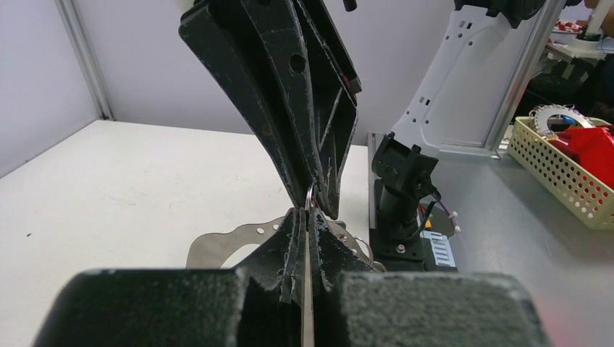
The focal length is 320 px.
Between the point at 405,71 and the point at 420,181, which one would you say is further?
the point at 405,71

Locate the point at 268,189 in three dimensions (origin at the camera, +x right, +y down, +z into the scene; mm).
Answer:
(-81, 24, 598)

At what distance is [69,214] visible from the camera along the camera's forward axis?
1.713 feet

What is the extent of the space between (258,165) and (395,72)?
0.372 metres

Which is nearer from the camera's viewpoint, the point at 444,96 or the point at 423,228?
the point at 444,96

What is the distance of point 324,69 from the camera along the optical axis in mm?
182

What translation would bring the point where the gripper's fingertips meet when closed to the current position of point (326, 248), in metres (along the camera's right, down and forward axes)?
(0.006, 0.003, -0.056)

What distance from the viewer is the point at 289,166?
0.166 m

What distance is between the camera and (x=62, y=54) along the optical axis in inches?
28.78

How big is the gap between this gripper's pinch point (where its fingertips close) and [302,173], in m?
0.029

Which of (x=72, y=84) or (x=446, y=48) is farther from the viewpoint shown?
(x=72, y=84)

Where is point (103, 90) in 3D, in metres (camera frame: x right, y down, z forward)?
(-0.562, -0.235, 0.844)

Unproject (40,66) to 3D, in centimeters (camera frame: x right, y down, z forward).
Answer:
(-59.1, -24.1, 67.7)

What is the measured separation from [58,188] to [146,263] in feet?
0.948

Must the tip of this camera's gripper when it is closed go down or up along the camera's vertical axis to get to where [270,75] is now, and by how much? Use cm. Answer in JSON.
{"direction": "up", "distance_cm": 7.2}

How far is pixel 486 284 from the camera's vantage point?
0.033m

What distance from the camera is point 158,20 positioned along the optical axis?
72.1 cm

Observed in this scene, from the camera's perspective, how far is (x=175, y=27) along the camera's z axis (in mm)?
722

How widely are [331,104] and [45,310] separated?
1.465ft

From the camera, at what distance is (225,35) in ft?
0.500

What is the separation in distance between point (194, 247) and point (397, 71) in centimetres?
55.8

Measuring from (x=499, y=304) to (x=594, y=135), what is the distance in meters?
0.761

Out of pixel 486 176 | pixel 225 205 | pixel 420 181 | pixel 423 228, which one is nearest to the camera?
pixel 420 181

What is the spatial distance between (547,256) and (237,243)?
1.591ft

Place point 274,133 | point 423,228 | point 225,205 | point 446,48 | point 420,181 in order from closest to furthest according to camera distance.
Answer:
1. point 274,133
2. point 446,48
3. point 420,181
4. point 423,228
5. point 225,205

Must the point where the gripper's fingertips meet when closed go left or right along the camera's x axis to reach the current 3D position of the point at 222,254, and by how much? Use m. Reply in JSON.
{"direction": "left", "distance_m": 0.127}

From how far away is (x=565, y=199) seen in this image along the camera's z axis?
1.944 feet
